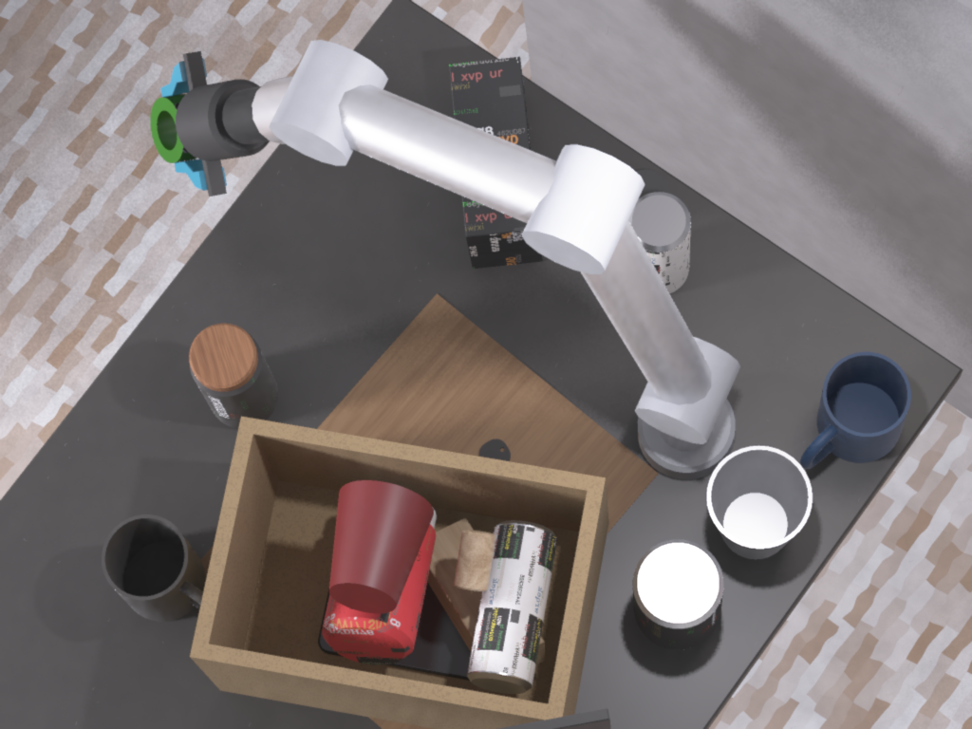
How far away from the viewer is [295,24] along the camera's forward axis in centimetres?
347.7

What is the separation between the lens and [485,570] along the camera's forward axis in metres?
2.368

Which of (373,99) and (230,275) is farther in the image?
(230,275)

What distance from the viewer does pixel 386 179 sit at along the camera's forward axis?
8.550ft

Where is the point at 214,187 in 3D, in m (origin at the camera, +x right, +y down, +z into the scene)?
(-0.211, -0.138, 2.286)

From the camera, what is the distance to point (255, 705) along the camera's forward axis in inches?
97.93

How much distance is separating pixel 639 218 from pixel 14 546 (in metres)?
0.611

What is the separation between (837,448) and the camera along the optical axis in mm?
2491

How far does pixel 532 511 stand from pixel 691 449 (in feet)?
0.481

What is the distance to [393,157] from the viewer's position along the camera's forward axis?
2.088 metres

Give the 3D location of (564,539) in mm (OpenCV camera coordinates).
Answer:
(67, 150, 2506)

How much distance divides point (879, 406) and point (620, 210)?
0.569m

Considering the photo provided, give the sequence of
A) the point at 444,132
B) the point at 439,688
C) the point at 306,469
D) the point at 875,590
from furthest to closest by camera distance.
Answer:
the point at 875,590
the point at 306,469
the point at 439,688
the point at 444,132

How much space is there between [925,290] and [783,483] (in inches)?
24.41

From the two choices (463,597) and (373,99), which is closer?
(373,99)

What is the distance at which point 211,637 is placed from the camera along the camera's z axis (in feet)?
7.665

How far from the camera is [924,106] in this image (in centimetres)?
258.1
